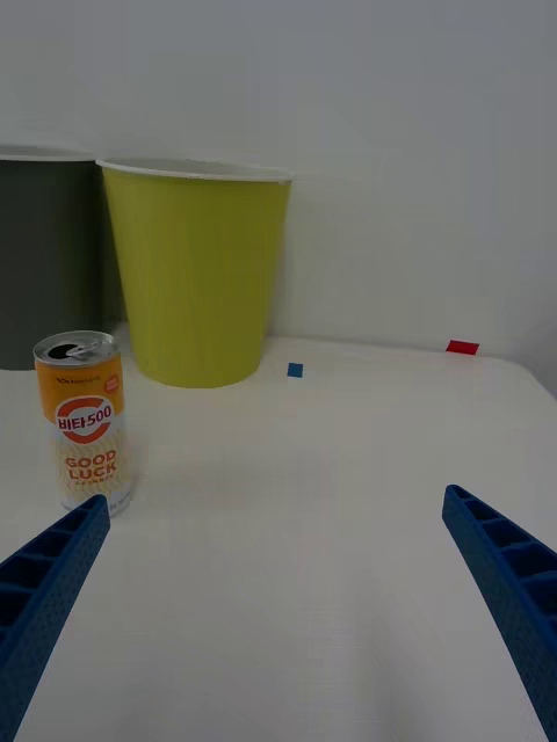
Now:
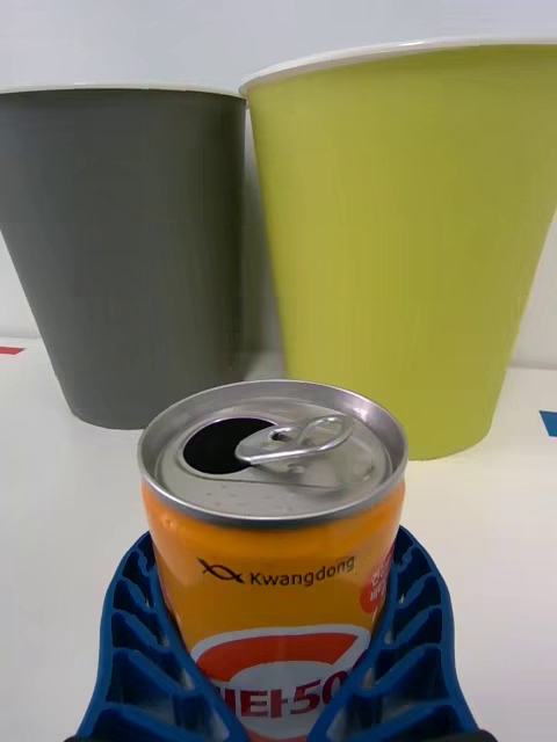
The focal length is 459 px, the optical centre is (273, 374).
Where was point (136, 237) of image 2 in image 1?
[28, 246]
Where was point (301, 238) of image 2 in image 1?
[132, 257]
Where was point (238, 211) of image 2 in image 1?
[98, 228]
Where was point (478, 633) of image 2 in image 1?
[210, 457]
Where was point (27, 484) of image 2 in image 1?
out of view
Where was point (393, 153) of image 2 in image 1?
[176, 221]
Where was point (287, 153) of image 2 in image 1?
[122, 210]
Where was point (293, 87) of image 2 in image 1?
[123, 179]
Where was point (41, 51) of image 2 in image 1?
out of view
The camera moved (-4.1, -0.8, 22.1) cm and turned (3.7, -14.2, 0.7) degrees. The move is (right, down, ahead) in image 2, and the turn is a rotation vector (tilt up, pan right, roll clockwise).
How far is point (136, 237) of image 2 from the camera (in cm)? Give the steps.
Same point in image 1: (28, 246)
Lens distortion: small
Without the rotation = (28, 246) rotated by (-3.7, 14.2, -0.7) degrees = (161, 290)
Disparity in y = 290 − 237 = 53 px
Pixels from centre = 290 − 374 = -84 px
Depth = (focal length × move down − pixels from centre × move ahead) ÷ disparity = (459 × (-0.8) − (-84) × 22.1) ÷ 53 = (-367.2 − (-1856.4)) ÷ 53 = 1489.2 ÷ 53 = 28.1 cm
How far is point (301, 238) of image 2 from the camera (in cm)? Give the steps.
Same point in image 1: (132, 257)
Lens distortion: small
Without the rotation = (132, 257) rotated by (-3.7, 14.2, -0.7) degrees = (250, 293)
Disparity in y = 293 − 238 = 55 px
Pixels from centre = 293 − 374 = -81 px
Depth = (focal length × move down − pixels from centre × move ahead) ÷ disparity = (459 × (-0.8) − (-81) × 22.1) ÷ 55 = (-367.2 − (-1790.1)) ÷ 55 = 1422.9 ÷ 55 = 25.9 cm
